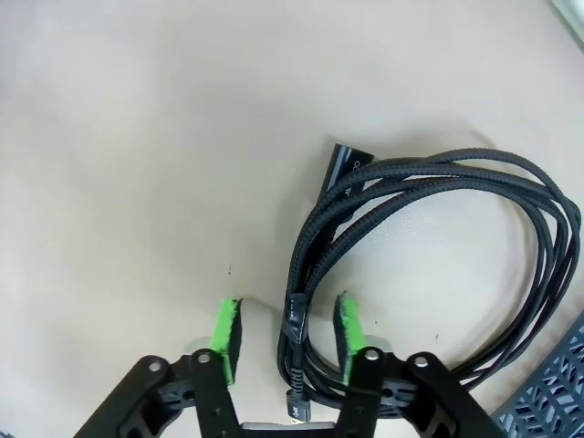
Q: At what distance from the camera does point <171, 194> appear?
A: Depth: 14.3 cm.
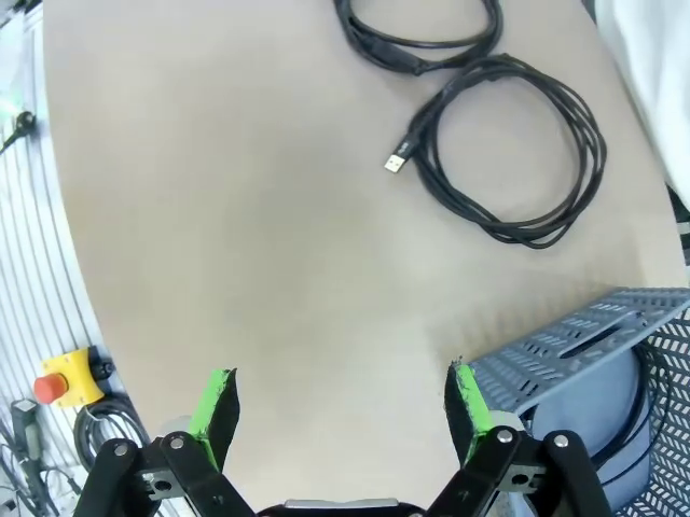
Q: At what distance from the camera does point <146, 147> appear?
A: Depth: 31.4 cm.
